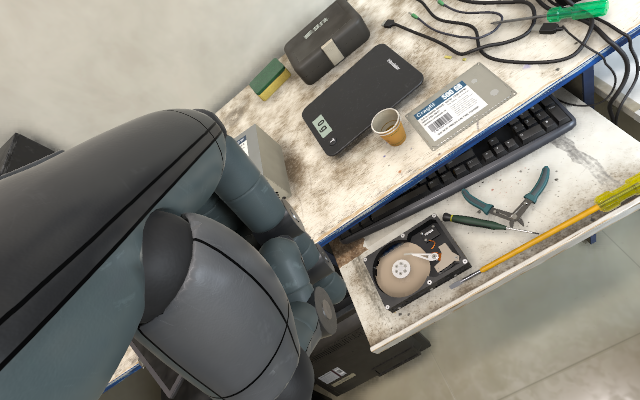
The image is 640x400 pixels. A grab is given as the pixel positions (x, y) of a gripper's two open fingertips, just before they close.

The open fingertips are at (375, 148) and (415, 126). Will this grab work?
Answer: Yes

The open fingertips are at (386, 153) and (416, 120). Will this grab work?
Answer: Yes

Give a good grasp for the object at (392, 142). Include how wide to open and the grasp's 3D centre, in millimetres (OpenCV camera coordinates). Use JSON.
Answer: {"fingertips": [[380, 150], [413, 127]], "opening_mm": 63, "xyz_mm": [126, -100, 615]}

